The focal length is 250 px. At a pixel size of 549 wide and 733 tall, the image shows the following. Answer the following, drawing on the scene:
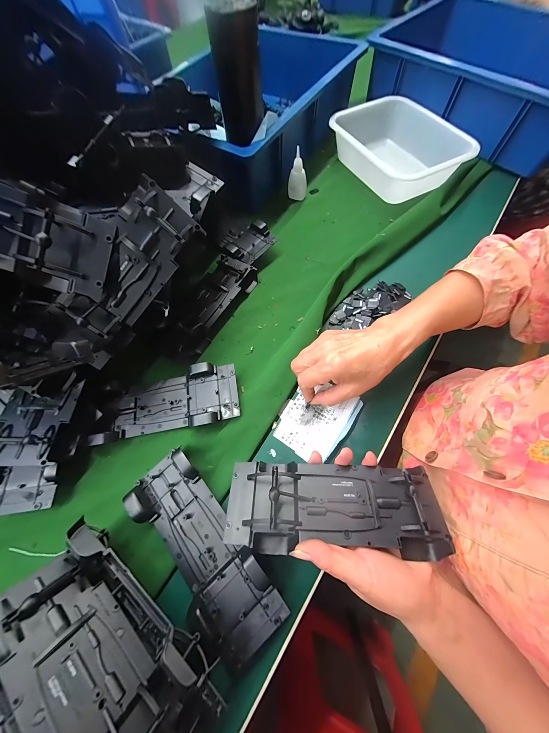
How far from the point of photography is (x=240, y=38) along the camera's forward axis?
30.0 centimetres

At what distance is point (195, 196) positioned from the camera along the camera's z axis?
0.990 feet

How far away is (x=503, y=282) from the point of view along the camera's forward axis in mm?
256

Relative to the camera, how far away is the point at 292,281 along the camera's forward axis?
1.350 ft

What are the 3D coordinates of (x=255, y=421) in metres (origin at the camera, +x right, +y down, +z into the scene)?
(-0.023, 0.068, 0.304)

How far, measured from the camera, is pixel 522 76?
1.312 ft

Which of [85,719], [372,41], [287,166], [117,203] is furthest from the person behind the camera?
[372,41]

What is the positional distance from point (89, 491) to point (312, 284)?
417 millimetres

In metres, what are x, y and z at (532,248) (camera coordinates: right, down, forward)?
(0.267, -0.122, 0.254)

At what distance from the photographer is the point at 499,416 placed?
22.5 cm

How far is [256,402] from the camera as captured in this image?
1.025 feet

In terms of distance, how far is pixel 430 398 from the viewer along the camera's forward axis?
35.0 centimetres

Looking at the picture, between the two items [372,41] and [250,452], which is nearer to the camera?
[250,452]

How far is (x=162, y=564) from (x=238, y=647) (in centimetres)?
10.2

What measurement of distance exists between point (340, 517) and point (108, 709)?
21.5 centimetres

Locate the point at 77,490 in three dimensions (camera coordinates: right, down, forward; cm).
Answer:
(-23.5, 14.8, 29.4)

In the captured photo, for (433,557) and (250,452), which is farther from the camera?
(250,452)

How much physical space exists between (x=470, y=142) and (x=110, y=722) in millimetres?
843

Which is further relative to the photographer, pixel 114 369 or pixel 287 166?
pixel 287 166

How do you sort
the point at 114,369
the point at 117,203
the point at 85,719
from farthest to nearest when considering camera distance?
1. the point at 114,369
2. the point at 117,203
3. the point at 85,719

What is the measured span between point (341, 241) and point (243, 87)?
0.254 meters

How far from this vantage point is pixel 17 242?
8.58 inches

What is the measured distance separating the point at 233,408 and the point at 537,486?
0.913 ft
